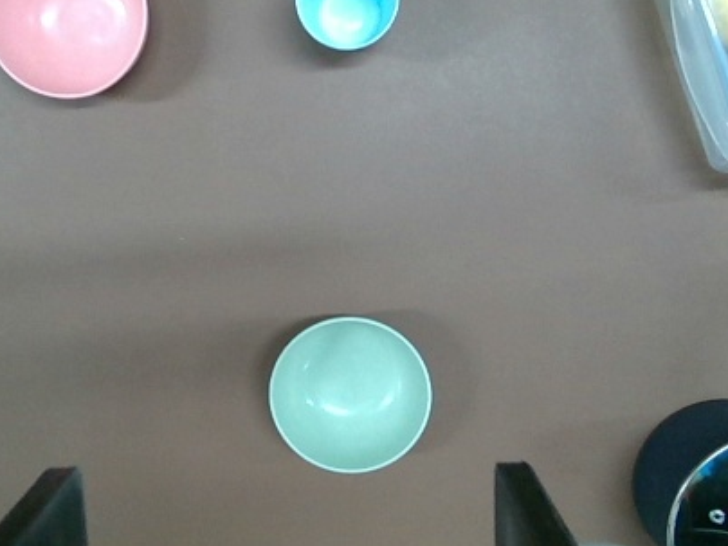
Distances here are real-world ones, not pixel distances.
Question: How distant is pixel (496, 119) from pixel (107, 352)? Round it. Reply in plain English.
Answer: Around 0.40 m.

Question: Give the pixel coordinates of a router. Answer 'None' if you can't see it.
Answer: None

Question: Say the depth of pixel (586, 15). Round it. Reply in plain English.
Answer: Its depth is about 0.57 m.

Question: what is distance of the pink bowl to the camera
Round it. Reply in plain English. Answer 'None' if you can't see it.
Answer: Around 0.57 m.

